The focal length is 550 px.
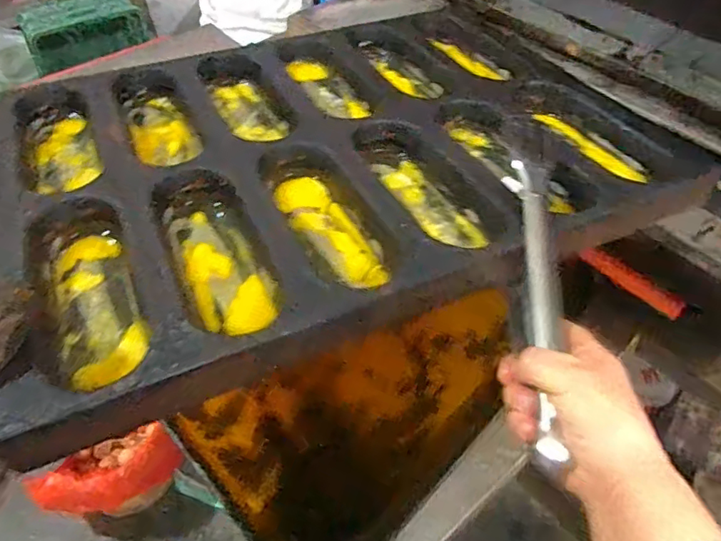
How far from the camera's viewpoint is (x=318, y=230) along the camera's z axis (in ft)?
1.545

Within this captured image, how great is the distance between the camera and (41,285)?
0.401 meters

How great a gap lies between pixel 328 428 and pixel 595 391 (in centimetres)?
40.0

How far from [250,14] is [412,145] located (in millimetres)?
1113

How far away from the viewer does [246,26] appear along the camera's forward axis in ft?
4.653

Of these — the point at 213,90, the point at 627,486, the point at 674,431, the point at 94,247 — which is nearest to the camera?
the point at 627,486

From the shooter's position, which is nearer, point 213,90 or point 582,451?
point 582,451

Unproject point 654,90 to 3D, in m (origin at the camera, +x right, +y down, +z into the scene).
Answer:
(0.427, -0.270, 0.819)

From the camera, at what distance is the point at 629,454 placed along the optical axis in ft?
1.117

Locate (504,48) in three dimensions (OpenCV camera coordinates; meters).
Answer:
(0.184, -0.292, 0.701)

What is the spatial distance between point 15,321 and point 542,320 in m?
0.345

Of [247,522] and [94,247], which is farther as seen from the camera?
[247,522]

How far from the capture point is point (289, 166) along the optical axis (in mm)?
507

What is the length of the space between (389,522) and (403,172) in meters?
0.384

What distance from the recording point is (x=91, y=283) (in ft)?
1.368

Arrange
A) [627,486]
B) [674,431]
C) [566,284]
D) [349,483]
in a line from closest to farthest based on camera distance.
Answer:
[627,486], [349,483], [566,284], [674,431]

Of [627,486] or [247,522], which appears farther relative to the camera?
[247,522]

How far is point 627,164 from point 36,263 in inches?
21.20

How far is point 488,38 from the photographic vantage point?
70.4cm

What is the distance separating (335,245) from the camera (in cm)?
46.2

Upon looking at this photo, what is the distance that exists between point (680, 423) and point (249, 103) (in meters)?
1.173

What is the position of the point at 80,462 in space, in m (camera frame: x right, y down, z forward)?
(-0.572, 0.381, 1.120)

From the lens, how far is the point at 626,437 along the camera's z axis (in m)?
0.346
